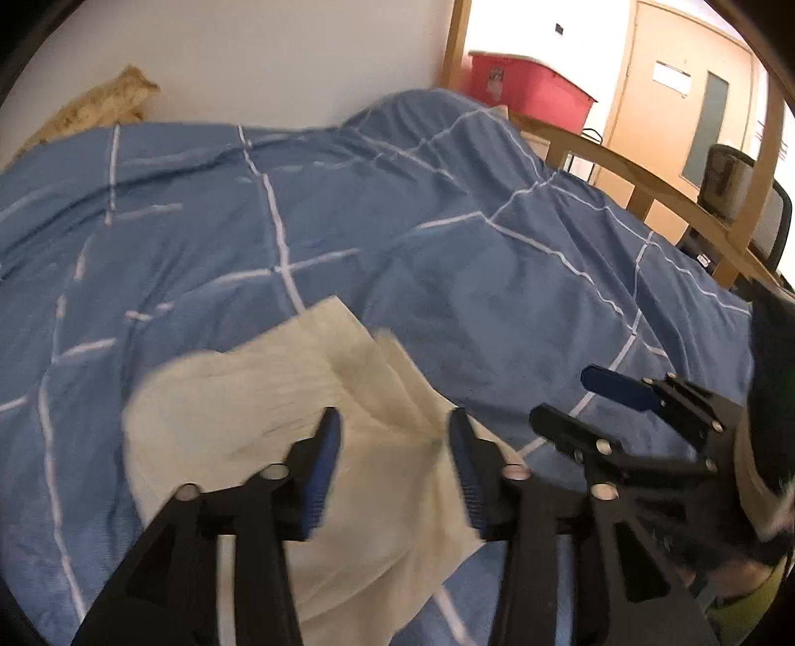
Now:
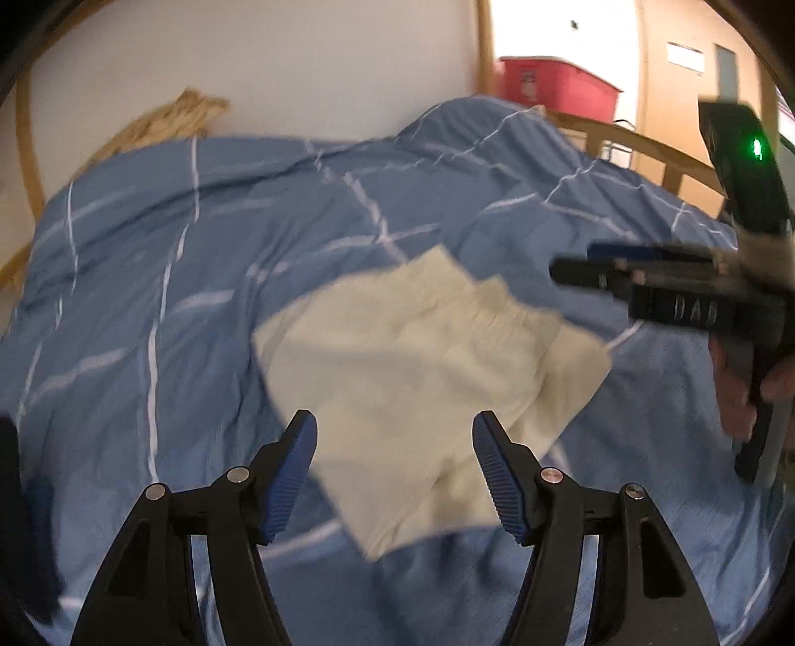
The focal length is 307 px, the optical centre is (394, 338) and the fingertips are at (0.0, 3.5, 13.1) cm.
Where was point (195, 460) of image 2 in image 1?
[86, 543]
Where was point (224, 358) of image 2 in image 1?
[102, 431]
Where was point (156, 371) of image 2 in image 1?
[50, 431]
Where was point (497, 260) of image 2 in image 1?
[415, 306]
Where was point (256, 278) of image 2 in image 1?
[136, 323]
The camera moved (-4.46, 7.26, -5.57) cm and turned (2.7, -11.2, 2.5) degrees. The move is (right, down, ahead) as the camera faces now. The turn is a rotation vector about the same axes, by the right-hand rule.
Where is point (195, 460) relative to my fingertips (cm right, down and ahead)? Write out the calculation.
Same point in image 1: (86, 543)
Lens distortion: too large to triangulate
Depth ~ 18.0 cm
Right of the camera ~ -14.8 cm
Down from the camera ~ 9.1 cm
Offset = (right, down, depth) - fingertips = (-14.8, 9.1, 18.0) - (0.0, 3.5, 13.1) = (-14.8, 5.6, 4.9) cm
Between the fingers? no
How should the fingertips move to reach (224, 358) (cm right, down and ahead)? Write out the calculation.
Same point in image 1: (102, 431)
Lens distortion: too large to triangulate
Depth ~ 25.1 cm
Right of the camera ~ -15.6 cm
Down from the camera ~ 1.8 cm
Offset = (right, down, depth) - fingertips = (-15.6, 1.8, 25.1) - (0.0, 3.5, 13.1) = (-15.6, -1.7, 12.0) cm
Between the fingers? no
